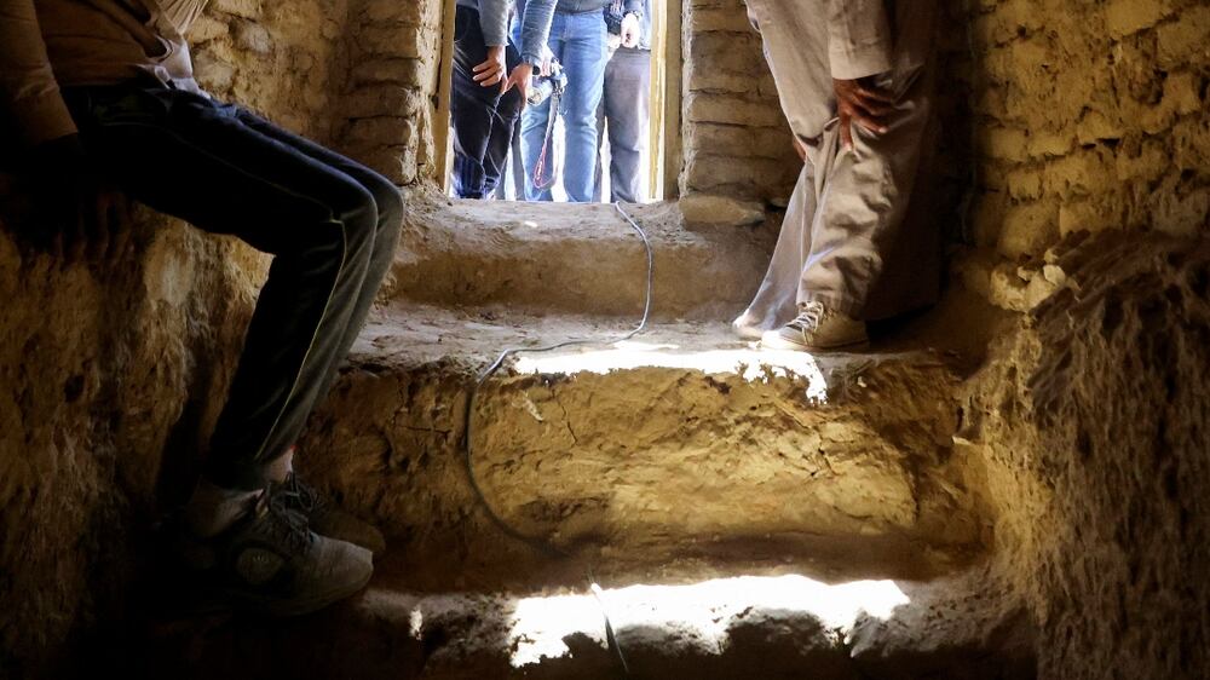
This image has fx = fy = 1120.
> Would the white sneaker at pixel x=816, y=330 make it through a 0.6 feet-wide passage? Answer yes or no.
Yes.
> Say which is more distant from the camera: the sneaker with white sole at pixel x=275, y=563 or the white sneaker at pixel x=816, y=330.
The white sneaker.
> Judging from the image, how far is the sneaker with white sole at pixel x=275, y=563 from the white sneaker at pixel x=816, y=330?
3.5 feet.
